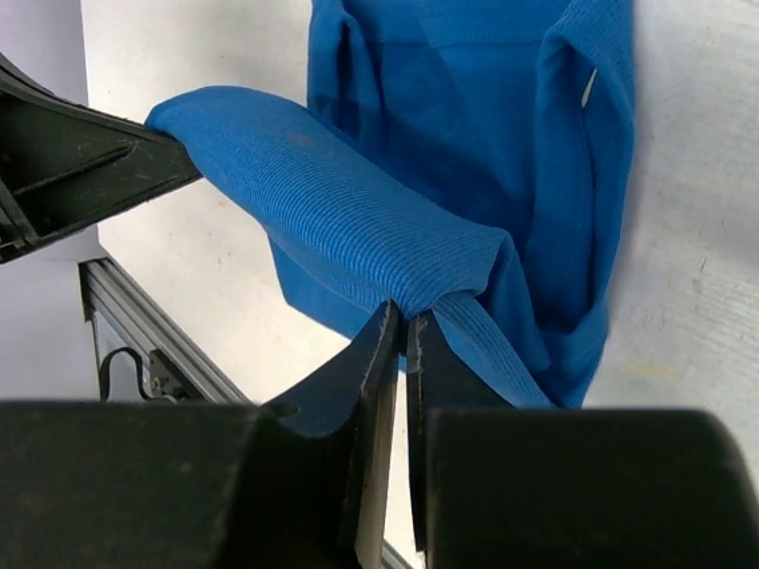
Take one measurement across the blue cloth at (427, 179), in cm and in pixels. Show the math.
Real size ≈ 16.7 cm
Opposite edges: (210, 179), (626, 179)
Size in the image = 626 − 210 = 416 px
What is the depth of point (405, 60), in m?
0.28
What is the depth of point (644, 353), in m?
0.23
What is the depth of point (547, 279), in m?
0.24
